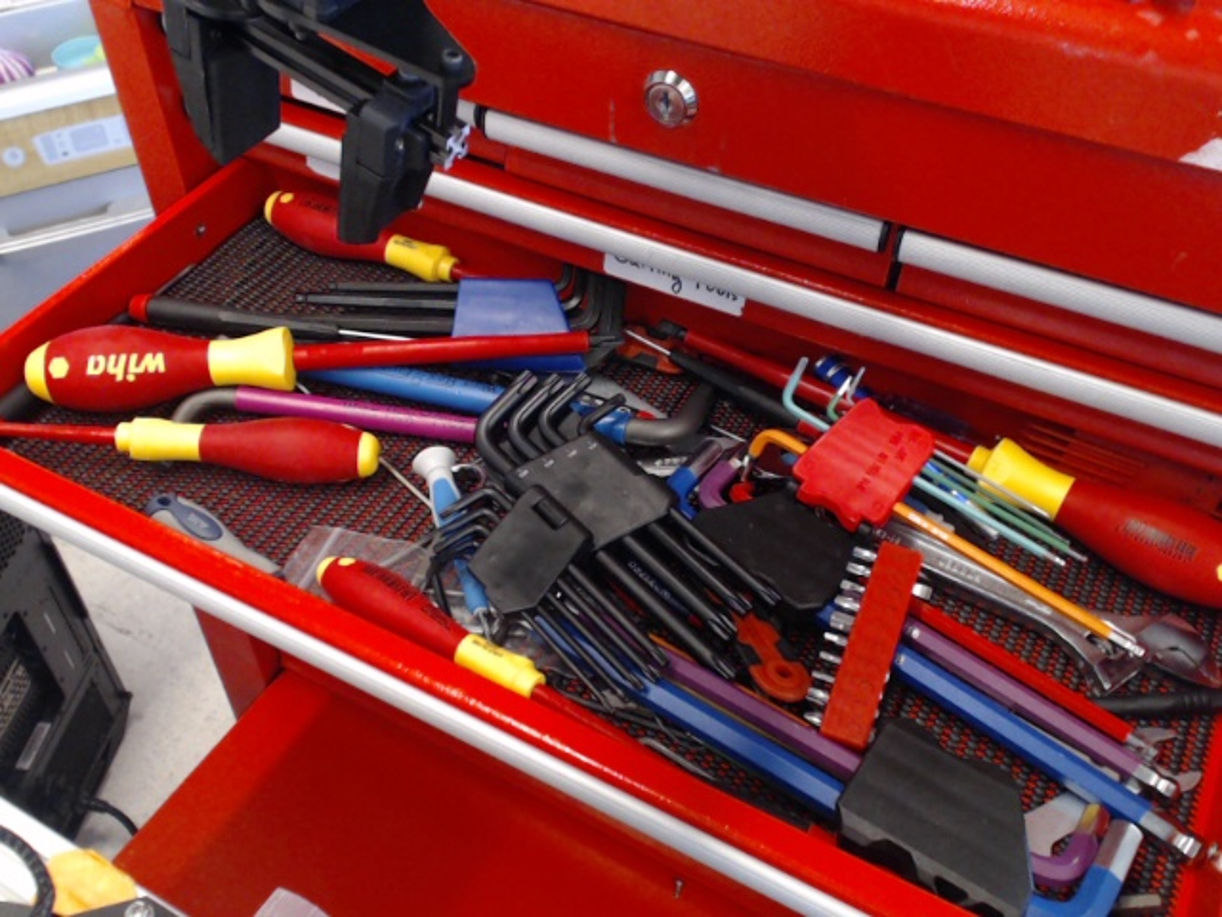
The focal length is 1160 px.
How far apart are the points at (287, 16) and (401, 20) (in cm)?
2.7
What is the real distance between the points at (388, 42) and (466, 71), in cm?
2.0
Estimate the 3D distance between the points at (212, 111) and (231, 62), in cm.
1.5
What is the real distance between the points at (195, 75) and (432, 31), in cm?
7.3
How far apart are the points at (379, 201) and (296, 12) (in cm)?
5.0
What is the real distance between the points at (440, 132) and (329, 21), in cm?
3.6
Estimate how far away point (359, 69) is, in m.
0.300
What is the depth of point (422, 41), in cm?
28.3
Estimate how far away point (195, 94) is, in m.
0.318
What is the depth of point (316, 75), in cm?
30.1
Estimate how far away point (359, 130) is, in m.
0.291
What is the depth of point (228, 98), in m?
0.325
